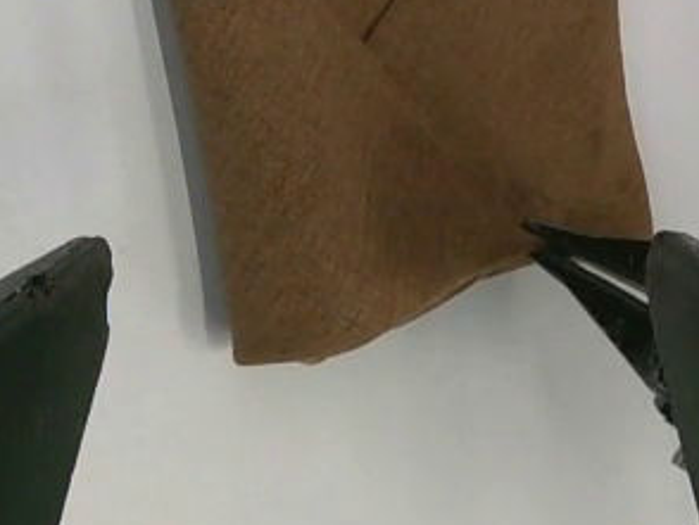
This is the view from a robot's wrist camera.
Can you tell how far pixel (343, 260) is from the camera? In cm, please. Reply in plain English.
It's about 35.3 centimetres away.
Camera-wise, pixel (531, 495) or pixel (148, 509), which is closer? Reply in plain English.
The closer one is pixel (148, 509).
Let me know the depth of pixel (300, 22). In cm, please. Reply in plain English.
I'd say 34.0 centimetres.
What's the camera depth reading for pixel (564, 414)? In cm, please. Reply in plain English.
Depth: 46.1 centimetres.
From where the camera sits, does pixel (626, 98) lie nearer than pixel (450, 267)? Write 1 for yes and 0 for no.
0
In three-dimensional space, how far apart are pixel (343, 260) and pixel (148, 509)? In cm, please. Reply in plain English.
I'd say 11.0 centimetres.
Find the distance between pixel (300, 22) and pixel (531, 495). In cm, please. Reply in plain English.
25.2 centimetres
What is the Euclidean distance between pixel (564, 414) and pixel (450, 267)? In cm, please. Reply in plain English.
That's roughly 12.7 centimetres.
